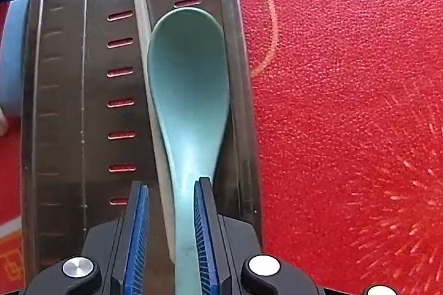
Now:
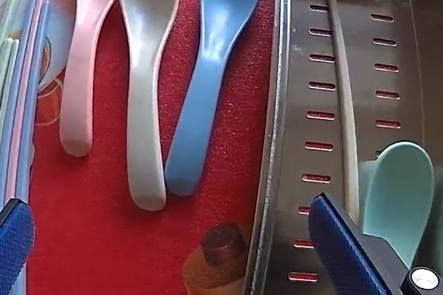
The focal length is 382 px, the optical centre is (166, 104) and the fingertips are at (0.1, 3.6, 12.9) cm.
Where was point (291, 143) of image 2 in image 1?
[95, 47]
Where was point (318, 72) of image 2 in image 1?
out of view
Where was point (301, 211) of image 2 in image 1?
[109, 104]
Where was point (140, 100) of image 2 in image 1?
out of view
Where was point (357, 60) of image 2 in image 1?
out of view
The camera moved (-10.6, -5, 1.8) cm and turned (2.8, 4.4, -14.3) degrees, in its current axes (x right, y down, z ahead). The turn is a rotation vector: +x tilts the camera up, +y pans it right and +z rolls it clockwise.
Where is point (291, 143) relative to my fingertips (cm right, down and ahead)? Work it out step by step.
Same point in image 1: (95, 47)
Lens distortion: small
Without the rotation = (95, 47) rotated by (-2.8, -4.4, 14.3) degrees = (79, 46)
Shift in x = 79 - 291 = -212 px
Pixels from centre = 79 - 166 = -87 px
Depth = (focal length * move right - pixels from centre * move ahead) / shift = (382 * (-10.6) - (-87) * 1.8) / (-212) = (-4049.2 - (-156.6)) / (-212) = -3892.6 / (-212) = 18.4 cm
Right of the camera ≈ 6.3 cm
Down from the camera ≈ 1.9 cm
Offset = (right, down, depth) - fingertips = (6.3, 1.9, 18.4) - (0.1, 3.6, 12.9) = (6.2, -1.7, 5.5) cm
Between the fingers? no
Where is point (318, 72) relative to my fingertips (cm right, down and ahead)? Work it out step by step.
Same point in image 1: out of view, so can't triangulate
Estimated depth ≈ 18.7 cm
Right of the camera ≈ 7.9 cm
Down from the camera ≈ -1.7 cm
Offset = (right, down, depth) - fingertips = (7.9, -1.7, 18.7) - (0.1, 3.6, 12.9) = (7.8, -5.3, 5.8) cm
Between the fingers? no
